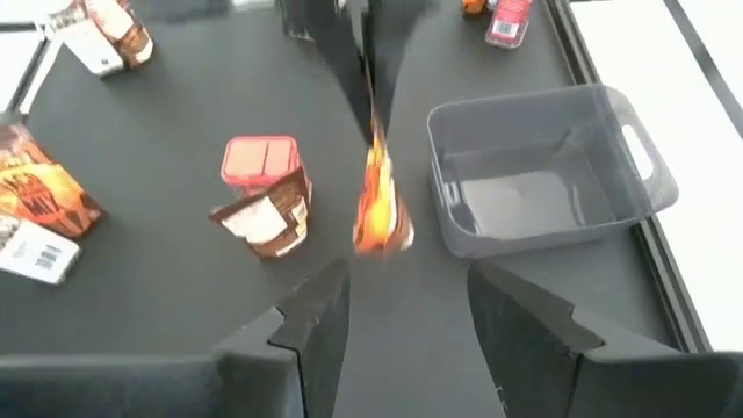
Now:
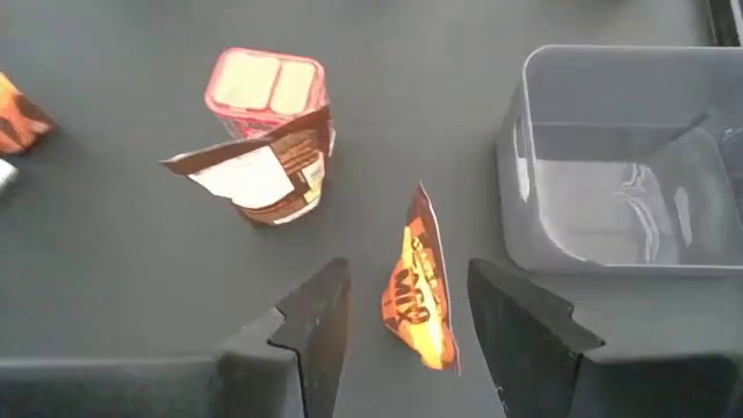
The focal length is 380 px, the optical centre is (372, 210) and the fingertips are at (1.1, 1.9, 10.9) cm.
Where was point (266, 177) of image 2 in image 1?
[268, 218]
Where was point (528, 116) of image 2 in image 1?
[435, 155]
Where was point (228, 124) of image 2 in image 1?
[236, 189]
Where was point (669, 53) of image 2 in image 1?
[531, 97]
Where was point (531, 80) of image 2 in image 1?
[435, 130]
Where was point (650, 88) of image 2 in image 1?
[524, 120]
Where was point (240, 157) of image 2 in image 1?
[251, 205]
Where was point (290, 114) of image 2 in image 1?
[278, 175]
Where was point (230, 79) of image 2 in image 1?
[236, 158]
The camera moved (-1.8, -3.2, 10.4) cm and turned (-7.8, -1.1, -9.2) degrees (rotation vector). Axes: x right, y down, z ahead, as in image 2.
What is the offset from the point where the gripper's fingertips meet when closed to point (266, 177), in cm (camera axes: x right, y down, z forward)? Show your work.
Same point in image 1: (268, 218)
Lens distortion: small
With the camera's turn undone = (268, 218) rotated by (7.8, 1.1, 9.2) degrees = (279, 150)
Shift in y = 150 - 177 = -27 px
Pixels from centre = 150 - 210 = -60 px
Depth = (focal length · move down - pixels from centre · move ahead) / shift = (380 · (-3.2) - (-60) · 10.4) / (-27) = (-1216 - (-624)) / (-27) = -592 / (-27) = 21.9 cm
Right of the camera = (x - centre x) · depth / focal length = (266 - 372) · 21.9 / 380 = -6.1 cm
Down from the camera = (y - centre y) · depth / focal length = (177 - 210) · 21.9 / 380 = -1.9 cm
From the fingertips = (right, down, depth) - fingertips = (-6.1, -1.9, 21.9) - (1.1, 1.9, 10.9) = (-7.2, -3.8, 11.0) cm
Between the fingers? no
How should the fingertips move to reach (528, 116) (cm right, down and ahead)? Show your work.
Same point in image 1: (435, 155)
Lens distortion: small
With the camera's turn undone = (435, 155) rotated by (7.8, 1.1, 9.2) degrees = (457, 113)
Shift in x = 457 - 528 = -71 px
Pixels from centre = 457 - 372 = 85 px
Depth = (focal length · move right - pixels from centre · move ahead) / shift = (380 · (-1.8) - 85 · 10.4) / (-71) = (-684 - 884) / (-71) = -1568 / (-71) = 22.1 cm
Right of the camera = (x - centre x) · depth / focal length = (528 - 372) · 22.1 / 380 = 9.1 cm
Down from the camera = (y - centre y) · depth / focal length = (116 - 210) · 22.1 / 380 = -5.5 cm
From the fingertips = (right, down, depth) - fingertips = (9.1, -5.5, 22.1) - (1.1, 1.9, 10.9) = (8.0, -7.4, 11.2) cm
Between the fingers? no
